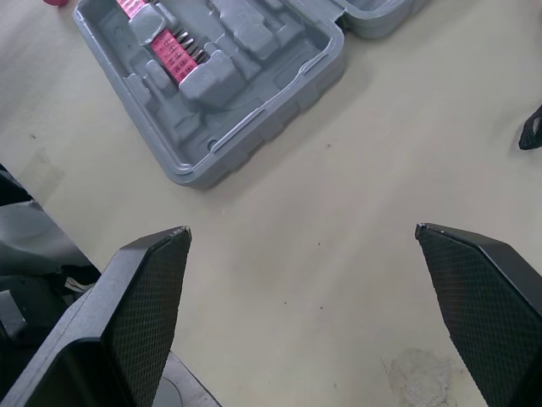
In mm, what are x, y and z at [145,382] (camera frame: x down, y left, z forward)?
(37, 26, 67)

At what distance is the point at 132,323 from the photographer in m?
0.06

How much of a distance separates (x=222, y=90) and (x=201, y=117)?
0.02 m

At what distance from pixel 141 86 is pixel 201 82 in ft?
0.16

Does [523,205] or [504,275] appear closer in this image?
[504,275]

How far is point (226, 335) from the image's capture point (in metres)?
0.16

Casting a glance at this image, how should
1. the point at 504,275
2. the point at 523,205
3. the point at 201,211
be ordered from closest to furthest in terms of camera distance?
the point at 504,275 → the point at 523,205 → the point at 201,211

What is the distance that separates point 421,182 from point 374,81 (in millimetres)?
60

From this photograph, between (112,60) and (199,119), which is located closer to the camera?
(199,119)

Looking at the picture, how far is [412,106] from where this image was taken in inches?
6.49

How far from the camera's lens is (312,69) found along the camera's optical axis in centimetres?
16.6

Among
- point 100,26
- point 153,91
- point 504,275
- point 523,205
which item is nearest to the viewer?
point 504,275

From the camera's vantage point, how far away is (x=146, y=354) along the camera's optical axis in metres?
0.07

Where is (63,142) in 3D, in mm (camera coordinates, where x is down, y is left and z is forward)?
(-45, 156, 244)

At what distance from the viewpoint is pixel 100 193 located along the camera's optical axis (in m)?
0.21

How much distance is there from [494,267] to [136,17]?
0.847 ft

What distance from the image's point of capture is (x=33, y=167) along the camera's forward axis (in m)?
0.25

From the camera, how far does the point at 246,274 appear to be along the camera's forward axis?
0.17m

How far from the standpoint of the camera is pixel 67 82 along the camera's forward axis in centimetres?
26.8

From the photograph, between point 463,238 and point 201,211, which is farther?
point 201,211

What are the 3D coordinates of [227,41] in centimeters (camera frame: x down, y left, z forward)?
(-10.0, 2.9, 20.7)

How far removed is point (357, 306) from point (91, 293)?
115mm
